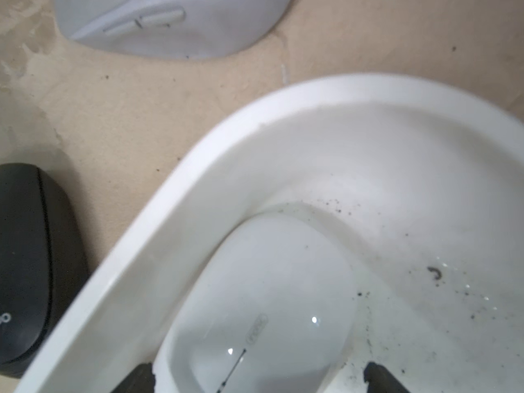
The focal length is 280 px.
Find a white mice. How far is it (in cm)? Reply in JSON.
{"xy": [254, 341], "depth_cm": 9.6}
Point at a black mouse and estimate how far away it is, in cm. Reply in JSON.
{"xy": [22, 273], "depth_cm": 11.9}
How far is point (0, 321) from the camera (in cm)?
11.8
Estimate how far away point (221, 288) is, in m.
0.10
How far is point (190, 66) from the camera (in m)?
0.13
